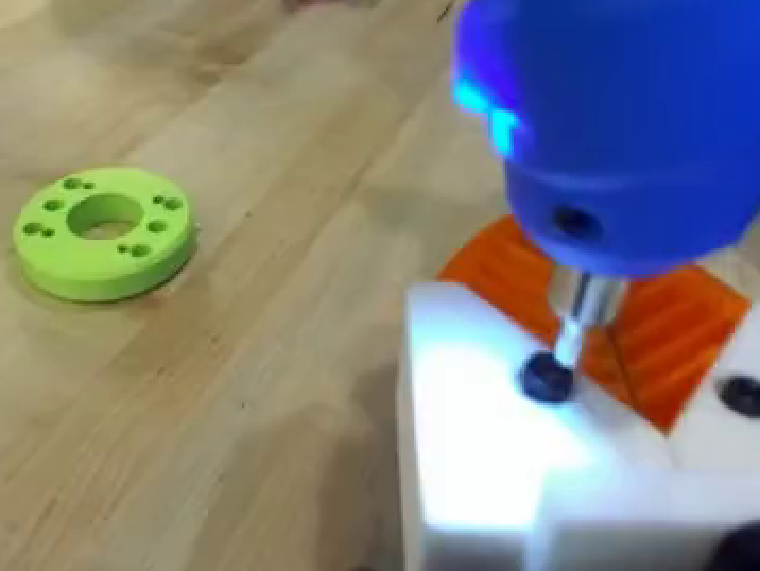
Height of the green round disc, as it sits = 2.1 centimeters
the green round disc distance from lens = 41.1 centimeters
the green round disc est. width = 8.3 centimeters
